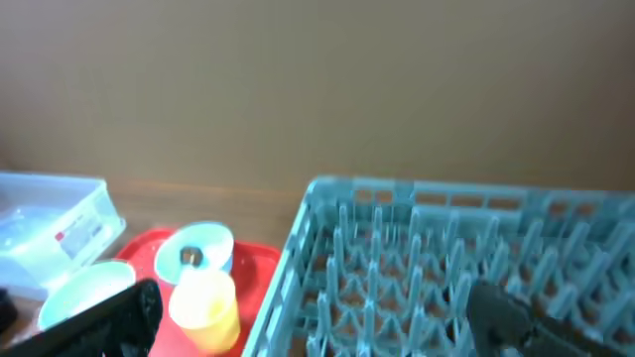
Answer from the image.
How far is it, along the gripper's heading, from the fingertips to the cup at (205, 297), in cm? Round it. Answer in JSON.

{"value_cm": 24}

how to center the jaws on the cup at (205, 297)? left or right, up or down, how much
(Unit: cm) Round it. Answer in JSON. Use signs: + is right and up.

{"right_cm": -14, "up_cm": -24}

